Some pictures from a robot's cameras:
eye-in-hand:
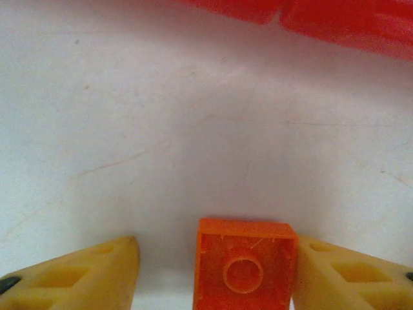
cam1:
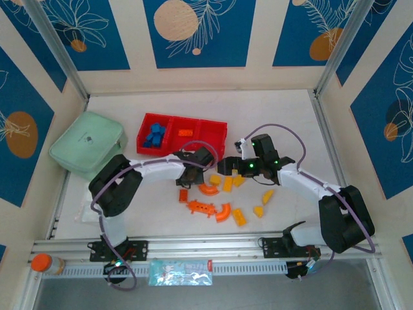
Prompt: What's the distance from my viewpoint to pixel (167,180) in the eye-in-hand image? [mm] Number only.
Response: 91

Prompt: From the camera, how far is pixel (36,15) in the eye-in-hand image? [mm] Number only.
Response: 84

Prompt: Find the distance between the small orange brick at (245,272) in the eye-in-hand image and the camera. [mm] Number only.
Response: 85

